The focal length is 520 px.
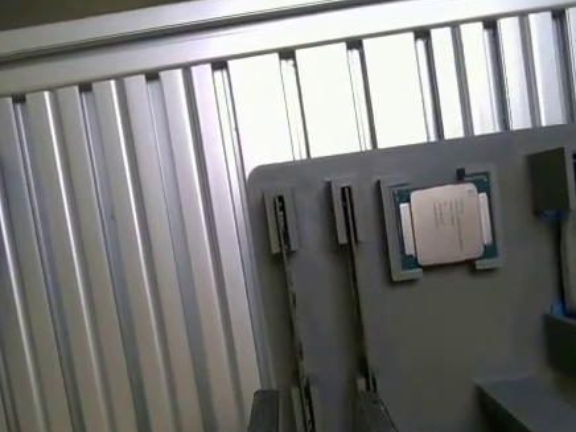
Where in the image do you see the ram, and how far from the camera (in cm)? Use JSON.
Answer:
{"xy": [295, 317], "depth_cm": 29.8}

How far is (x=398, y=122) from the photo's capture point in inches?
12.32

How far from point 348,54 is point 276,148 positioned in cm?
7.0

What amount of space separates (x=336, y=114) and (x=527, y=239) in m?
0.13

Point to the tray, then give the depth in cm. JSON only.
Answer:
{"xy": [447, 358], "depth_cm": 30.2}

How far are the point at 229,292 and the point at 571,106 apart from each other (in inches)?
9.13

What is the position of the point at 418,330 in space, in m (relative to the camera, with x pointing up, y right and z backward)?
(-0.067, 0.076, -0.302)

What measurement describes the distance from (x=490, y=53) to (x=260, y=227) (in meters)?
0.17

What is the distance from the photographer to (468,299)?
302mm

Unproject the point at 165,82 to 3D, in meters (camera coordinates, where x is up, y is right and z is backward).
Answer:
(0.079, -0.073, -0.314)

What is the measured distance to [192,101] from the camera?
31.5cm

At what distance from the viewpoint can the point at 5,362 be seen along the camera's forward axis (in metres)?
0.31

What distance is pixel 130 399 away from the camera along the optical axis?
30.8 centimetres

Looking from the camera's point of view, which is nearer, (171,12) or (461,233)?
(461,233)

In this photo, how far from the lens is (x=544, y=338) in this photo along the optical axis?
0.994ft

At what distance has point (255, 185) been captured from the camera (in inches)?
12.02

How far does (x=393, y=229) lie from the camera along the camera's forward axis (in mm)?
292

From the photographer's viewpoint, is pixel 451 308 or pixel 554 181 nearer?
pixel 554 181
